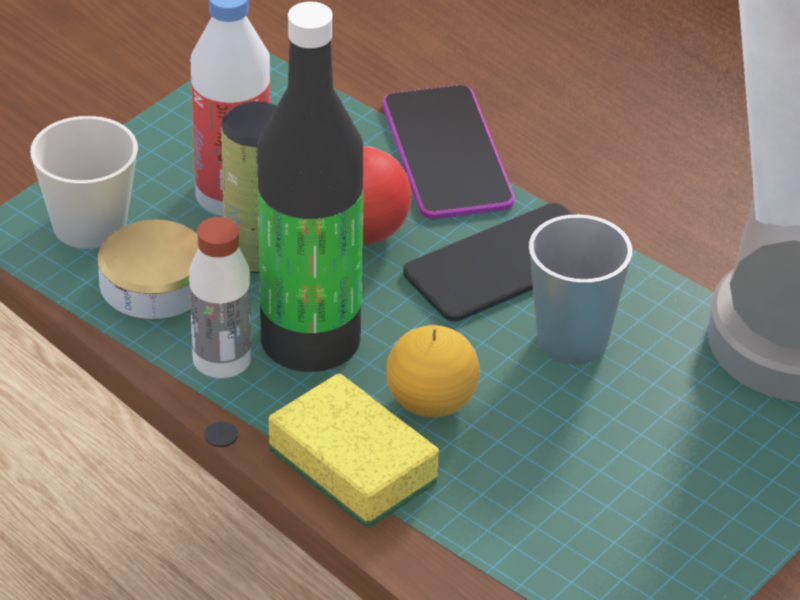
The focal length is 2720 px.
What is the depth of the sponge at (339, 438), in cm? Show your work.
True span ≈ 11.3 cm
Edges: (293, 401), (413, 497)
Apparent span = √((413 - 293)² + (497 - 401)²) = 154 px
Distance = focal length × true span / apparent span = 2720 × 11.3 / 154 = 199.6 cm
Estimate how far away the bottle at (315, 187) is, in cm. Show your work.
True span ≈ 7.4 cm
Edges: (258, 187), (362, 187)
Apparent span = 362 - 258 = 104 px
Distance = focal length × true span / apparent span = 2720 × 7.4 / 104 = 193.5 cm
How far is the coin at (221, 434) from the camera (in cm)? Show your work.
True span ≈ 2.4 cm
Edges: (204, 434), (237, 434)
Apparent span = 237 - 204 = 33 px
Distance = focal length × true span / apparent span = 2720 × 2.4 / 33 = 197.8 cm
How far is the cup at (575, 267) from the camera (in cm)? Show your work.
True span ≈ 11.1 cm
Edges: (551, 358), (589, 216)
Apparent span = √((589 - 551)² + (358 - 216)²) = 147 px
Distance = focal length × true span / apparent span = 2720 × 11.1 / 147 = 205.4 cm
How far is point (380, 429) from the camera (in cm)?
193.8
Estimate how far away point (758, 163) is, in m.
1.933
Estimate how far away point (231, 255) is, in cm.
196.0
